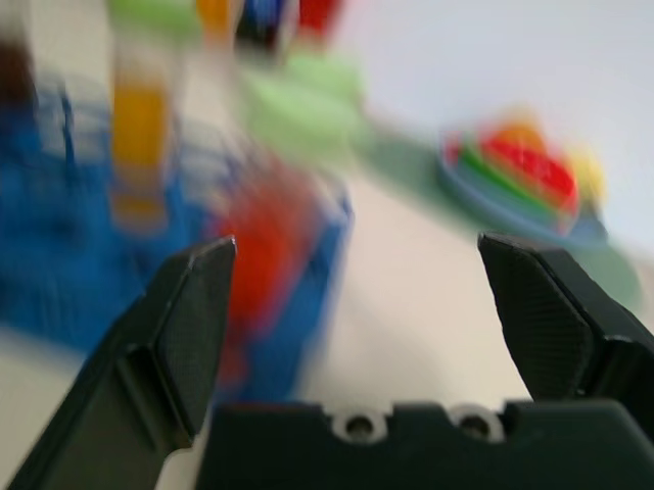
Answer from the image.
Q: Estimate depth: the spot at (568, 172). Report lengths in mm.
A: 418 millimeters
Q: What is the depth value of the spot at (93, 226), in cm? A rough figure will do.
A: 17 centimeters
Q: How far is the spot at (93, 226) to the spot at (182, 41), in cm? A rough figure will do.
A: 8 centimeters
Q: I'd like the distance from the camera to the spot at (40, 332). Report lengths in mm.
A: 151 millimeters
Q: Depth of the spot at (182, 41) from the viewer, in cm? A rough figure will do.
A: 16 centimeters
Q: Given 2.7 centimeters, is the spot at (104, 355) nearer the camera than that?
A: no
